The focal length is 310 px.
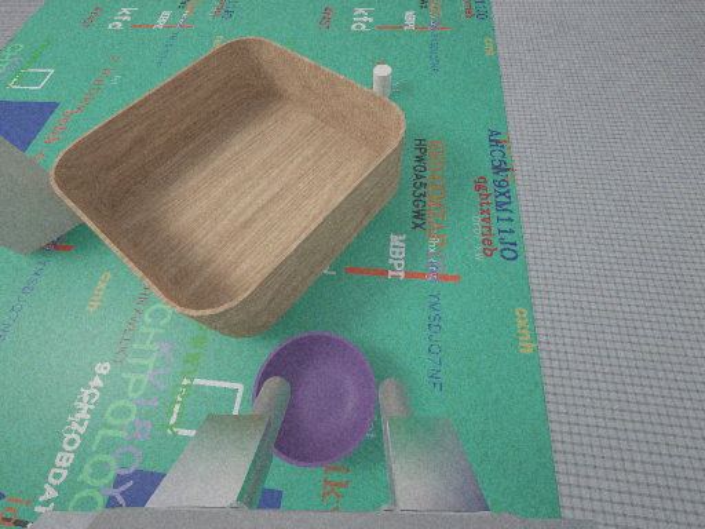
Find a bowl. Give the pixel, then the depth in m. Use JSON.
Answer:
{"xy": [321, 397], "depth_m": 0.242}

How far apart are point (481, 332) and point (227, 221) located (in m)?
0.262

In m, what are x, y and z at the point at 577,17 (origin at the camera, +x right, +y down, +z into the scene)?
(1.110, -1.218, 1.534)

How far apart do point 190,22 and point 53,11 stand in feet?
0.836

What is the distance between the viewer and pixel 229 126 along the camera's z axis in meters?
0.377

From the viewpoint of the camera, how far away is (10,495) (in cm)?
22.9

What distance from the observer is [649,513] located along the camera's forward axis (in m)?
0.721

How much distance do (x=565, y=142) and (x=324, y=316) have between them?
135.8 cm

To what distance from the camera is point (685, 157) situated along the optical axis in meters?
1.142

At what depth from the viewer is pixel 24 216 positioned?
291 mm

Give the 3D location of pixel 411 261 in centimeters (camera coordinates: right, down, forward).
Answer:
(5.5, -0.3, 29.2)

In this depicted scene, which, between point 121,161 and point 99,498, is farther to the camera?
point 121,161

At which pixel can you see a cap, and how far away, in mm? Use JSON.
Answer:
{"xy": [382, 80], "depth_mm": 365}

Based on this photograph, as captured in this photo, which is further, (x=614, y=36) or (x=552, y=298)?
(x=614, y=36)

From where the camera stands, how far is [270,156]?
1.157ft

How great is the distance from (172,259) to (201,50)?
342 millimetres

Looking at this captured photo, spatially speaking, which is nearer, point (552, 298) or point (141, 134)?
point (141, 134)

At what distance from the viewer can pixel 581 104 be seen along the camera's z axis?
128.4cm

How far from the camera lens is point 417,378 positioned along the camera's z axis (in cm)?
24.8

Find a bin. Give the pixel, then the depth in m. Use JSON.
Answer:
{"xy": [236, 181], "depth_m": 0.340}
